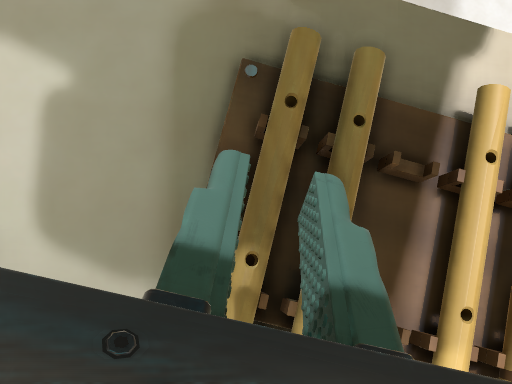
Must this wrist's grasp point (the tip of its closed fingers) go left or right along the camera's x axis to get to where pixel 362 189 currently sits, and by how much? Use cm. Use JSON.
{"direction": "right", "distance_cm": 4.5}

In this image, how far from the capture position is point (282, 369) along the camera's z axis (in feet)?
0.198

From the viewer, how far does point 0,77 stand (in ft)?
0.673

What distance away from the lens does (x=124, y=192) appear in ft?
0.666

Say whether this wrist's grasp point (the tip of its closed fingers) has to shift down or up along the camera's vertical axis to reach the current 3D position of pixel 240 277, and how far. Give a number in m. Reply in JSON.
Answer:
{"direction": "down", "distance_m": 0.036}

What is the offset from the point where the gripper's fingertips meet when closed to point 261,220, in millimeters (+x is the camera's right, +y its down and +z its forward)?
(-4, 13, 27)

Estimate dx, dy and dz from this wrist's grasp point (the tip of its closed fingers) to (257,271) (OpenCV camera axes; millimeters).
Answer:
(-6, 34, 24)

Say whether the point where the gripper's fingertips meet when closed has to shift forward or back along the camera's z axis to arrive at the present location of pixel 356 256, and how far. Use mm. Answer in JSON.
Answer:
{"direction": "back", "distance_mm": 43}

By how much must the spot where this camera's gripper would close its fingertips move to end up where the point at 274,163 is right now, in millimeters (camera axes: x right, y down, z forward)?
(1, -10, 31)

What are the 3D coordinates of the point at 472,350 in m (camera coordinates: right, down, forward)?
(0.092, 0.067, 0.187)

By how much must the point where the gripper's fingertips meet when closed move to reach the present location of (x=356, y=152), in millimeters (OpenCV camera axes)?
(36, -15, 36)

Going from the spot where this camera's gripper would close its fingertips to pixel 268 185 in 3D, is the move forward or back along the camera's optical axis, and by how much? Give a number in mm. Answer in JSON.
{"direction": "forward", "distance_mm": 30}

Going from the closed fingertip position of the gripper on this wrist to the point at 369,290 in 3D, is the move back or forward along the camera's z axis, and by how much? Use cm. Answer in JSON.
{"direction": "back", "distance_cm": 5.3}

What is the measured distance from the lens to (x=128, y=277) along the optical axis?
7.77 inches

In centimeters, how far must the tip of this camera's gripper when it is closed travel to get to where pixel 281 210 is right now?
5.4

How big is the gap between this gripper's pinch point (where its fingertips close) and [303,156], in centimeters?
6.2

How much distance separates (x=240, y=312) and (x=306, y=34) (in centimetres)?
12.3

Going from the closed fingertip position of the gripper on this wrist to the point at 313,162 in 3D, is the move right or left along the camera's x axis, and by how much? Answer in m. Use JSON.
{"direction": "right", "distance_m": 0.021}
